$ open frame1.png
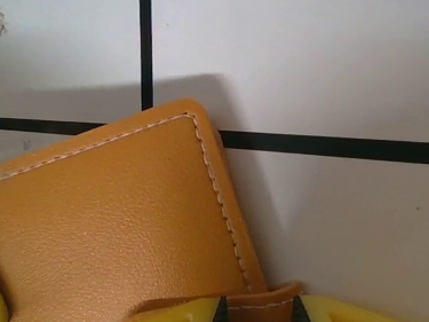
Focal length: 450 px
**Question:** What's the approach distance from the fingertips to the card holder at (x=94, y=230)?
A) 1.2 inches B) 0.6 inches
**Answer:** B)

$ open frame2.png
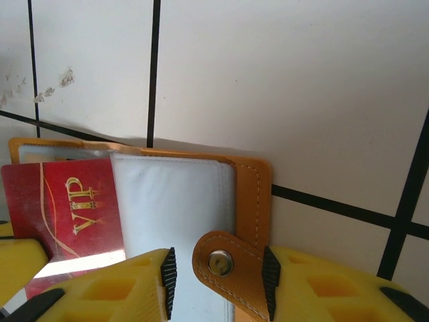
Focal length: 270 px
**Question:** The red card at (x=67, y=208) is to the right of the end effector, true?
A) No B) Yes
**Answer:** A)

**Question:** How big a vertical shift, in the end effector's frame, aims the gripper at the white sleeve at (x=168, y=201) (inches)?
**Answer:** 0.4 inches up

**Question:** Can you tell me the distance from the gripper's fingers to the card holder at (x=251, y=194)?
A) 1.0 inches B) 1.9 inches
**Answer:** A)

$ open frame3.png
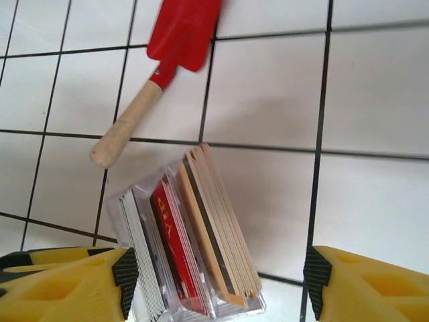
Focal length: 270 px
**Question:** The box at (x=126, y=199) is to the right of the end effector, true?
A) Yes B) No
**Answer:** B)

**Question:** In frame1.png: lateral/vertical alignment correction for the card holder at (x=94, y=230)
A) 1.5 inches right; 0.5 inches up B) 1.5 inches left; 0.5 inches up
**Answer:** B)

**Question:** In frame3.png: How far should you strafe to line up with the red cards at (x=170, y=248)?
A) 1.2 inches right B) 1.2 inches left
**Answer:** B)

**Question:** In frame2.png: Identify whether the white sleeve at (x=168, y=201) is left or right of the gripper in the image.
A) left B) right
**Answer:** A)

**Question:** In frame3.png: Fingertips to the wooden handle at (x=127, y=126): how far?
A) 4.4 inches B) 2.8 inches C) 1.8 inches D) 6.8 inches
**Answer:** D)

